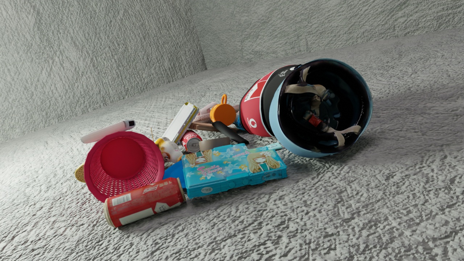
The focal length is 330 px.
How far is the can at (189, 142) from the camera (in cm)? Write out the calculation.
Edge pixels: (181, 138), (199, 150)
Actual size across the line of sight ≈ 7.1 cm
Apparent size = √((199 − 181)² + (150 − 138)²) = 22 px
Depth = focal length × actual size / apparent size = 330 × 7.1 / 22 = 106.5 cm
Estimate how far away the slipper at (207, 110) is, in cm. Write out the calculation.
Edge pixels: (197, 122), (238, 104)
Actual size across the line of sight ≈ 18.4 cm
Apparent size = √((238 − 197)² + (122 − 104)²) = 45 px
Depth = focal length × actual size / apparent size = 330 × 18.4 / 45 = 134.9 cm
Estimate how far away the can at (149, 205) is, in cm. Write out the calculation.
Edge pixels: (104, 215), (182, 189)
Actual size across the line of sight ≈ 18.1 cm
Apparent size = √((182 − 104)² + (215 − 189)²) = 82 px
Depth = focal length × actual size / apparent size = 330 × 18.1 / 82 = 72.8 cm
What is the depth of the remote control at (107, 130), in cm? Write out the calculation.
Edge pixels: (81, 141), (135, 121)
Actual size across the line of sight ≈ 14.8 cm
Apparent size = √((135 − 81)² + (141 − 121)²) = 58 px
Depth = focal length × actual size / apparent size = 330 × 14.8 / 58 = 84.2 cm
